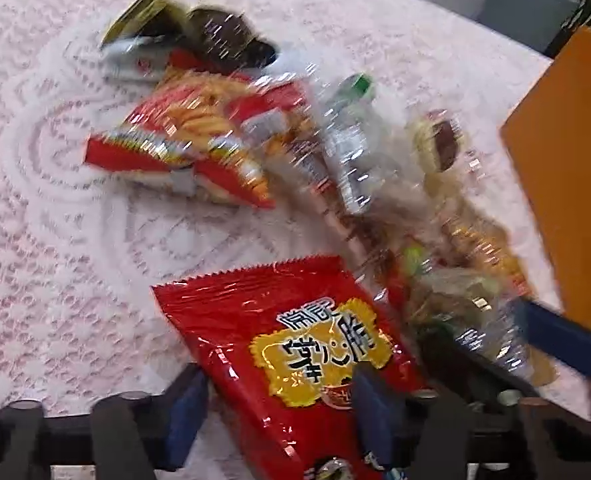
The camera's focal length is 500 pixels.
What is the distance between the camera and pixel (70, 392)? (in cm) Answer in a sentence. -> Pixel (70, 392) appears at a camera distance of 15.0 cm.
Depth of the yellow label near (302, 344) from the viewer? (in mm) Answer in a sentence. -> The estimated depth of the yellow label near (302, 344) from the camera is 154 mm.
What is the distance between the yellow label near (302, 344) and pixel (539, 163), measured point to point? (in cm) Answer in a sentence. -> The distance from the yellow label near (302, 344) to pixel (539, 163) is 24.4 cm.
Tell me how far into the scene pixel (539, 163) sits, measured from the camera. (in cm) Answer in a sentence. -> In this image, the depth of pixel (539, 163) is roughly 31.1 cm.
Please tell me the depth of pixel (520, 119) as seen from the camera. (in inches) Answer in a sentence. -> Along the camera's viewing axis, pixel (520, 119) is 13.3 in out.
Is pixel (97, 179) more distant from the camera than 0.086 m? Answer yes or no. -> yes
